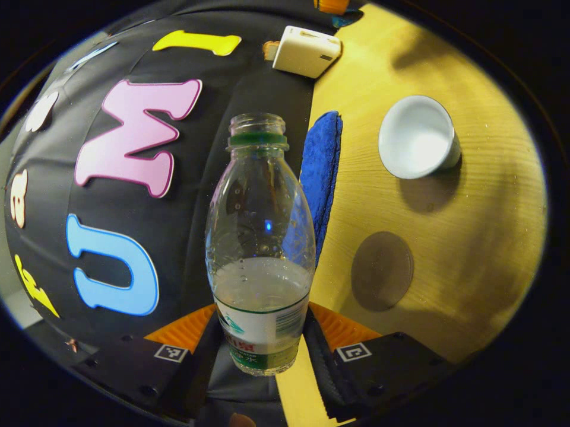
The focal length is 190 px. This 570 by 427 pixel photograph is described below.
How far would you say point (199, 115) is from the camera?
36.2cm

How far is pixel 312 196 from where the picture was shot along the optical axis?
33.2cm

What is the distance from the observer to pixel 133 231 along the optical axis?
33.4 centimetres

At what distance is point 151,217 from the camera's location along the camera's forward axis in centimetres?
35.0

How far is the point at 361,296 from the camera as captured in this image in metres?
0.182

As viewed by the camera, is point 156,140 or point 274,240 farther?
point 156,140

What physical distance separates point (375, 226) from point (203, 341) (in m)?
0.187

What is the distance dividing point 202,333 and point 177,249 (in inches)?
14.26

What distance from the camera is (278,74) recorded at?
1.377 ft

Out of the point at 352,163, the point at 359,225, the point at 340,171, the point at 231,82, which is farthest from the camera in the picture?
the point at 231,82

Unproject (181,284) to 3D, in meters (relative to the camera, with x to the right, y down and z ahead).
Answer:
(-0.250, 0.203, 0.397)

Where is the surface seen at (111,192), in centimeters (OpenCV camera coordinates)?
(-39.1, -5.9, 30.2)

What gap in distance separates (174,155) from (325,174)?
1.046ft

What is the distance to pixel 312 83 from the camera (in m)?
0.463

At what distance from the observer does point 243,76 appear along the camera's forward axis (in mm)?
384

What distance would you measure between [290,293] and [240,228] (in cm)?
4.3

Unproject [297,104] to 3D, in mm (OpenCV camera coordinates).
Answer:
(44, -341, 453)

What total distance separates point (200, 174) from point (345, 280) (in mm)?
363

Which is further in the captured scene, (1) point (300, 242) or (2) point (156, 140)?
(2) point (156, 140)

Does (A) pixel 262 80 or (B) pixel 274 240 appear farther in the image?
(A) pixel 262 80

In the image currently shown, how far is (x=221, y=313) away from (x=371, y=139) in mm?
254

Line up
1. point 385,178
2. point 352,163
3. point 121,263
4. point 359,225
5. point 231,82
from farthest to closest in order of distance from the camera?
point 231,82 → point 121,263 → point 352,163 → point 359,225 → point 385,178

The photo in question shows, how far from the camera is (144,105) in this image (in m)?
0.298
